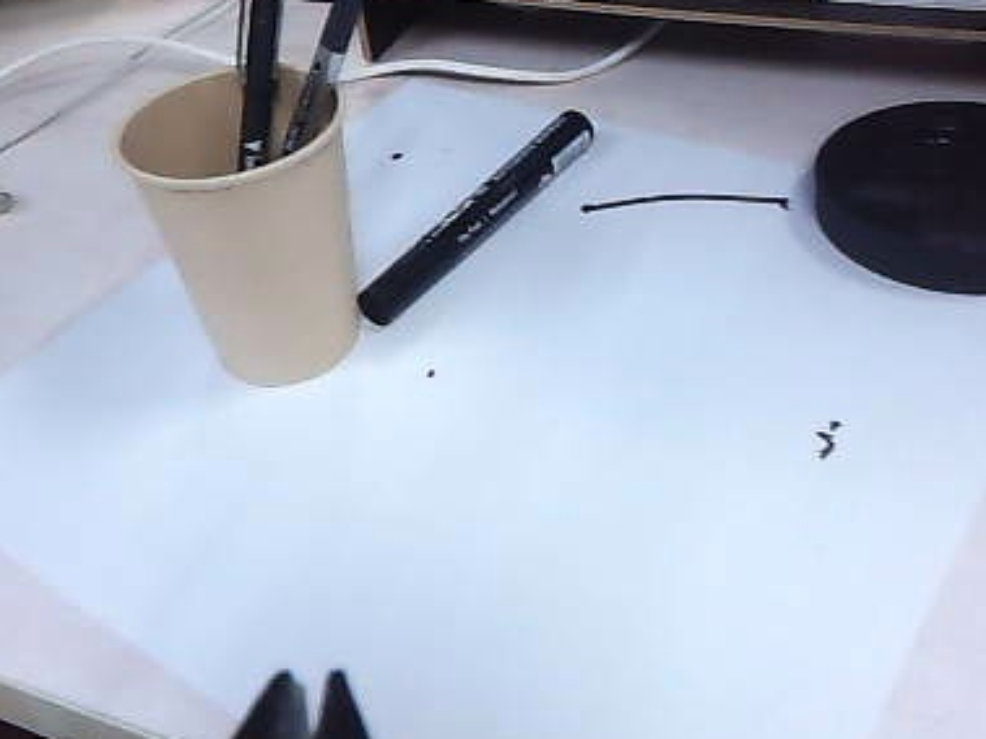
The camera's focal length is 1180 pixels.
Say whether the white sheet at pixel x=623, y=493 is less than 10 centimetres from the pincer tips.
no

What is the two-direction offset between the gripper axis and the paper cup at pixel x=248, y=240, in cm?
5.3 centimetres to the left and 11.4 centimetres down

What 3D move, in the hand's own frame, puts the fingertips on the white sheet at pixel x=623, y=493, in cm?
6.3 centimetres to the right, 16.9 centimetres down and 19.8 centimetres forward

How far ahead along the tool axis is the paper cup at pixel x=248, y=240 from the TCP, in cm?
24.9 centimetres

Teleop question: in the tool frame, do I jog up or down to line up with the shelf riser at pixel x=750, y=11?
down

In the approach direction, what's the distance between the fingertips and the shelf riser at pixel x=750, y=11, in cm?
41.6 centimetres

